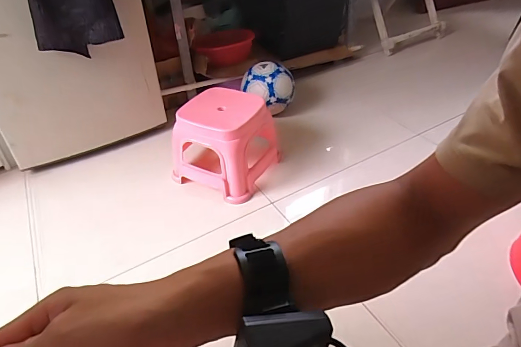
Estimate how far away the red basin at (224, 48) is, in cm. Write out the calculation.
Edges: (192, 48), (254, 39)
Actual size ≈ 25.2 cm
Size in the image = sqrt((254 - 192)^2 + (48 - 39)^2) = 63 px
Focal length ≈ 370 px
Distance = focal length * actual size / size in the image = 370 * 25.2 / 63 = 148.0 cm
